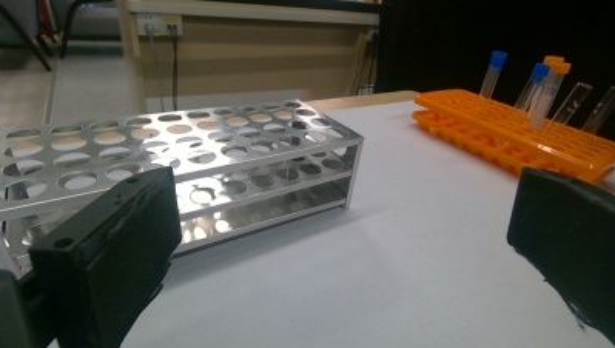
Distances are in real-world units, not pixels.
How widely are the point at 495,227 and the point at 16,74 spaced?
3445 millimetres

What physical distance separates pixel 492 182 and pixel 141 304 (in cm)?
41.1

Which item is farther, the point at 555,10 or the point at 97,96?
the point at 97,96

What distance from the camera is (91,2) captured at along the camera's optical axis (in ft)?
10.68

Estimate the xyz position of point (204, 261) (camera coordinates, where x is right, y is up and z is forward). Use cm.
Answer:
(-7.4, -6.2, 23.8)

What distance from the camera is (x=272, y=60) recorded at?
67.02 inches

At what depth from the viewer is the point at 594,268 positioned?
7.0 centimetres

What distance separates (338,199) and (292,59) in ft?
5.19

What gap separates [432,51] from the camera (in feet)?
4.69

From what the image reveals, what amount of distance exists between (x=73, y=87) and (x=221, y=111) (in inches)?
110.52

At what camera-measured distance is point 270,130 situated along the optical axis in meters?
0.27

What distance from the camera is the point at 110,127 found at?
9.62 inches

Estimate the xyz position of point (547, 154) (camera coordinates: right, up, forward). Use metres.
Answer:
(0.269, 0.022, 0.371)

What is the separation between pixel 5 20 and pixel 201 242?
11.091 feet

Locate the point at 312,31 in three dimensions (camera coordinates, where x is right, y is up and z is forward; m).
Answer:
(0.024, 0.735, 1.719)

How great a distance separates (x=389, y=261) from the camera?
0.857ft

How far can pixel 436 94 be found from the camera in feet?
1.71

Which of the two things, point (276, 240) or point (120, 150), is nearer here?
point (120, 150)

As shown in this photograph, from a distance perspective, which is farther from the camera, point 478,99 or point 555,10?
point 555,10

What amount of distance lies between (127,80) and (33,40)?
81.3 centimetres

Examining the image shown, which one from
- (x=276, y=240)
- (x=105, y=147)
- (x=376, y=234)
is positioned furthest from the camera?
(x=376, y=234)

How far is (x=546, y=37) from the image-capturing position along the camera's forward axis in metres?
1.04

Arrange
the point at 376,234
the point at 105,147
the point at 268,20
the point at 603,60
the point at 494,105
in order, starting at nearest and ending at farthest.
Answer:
the point at 105,147, the point at 376,234, the point at 494,105, the point at 603,60, the point at 268,20
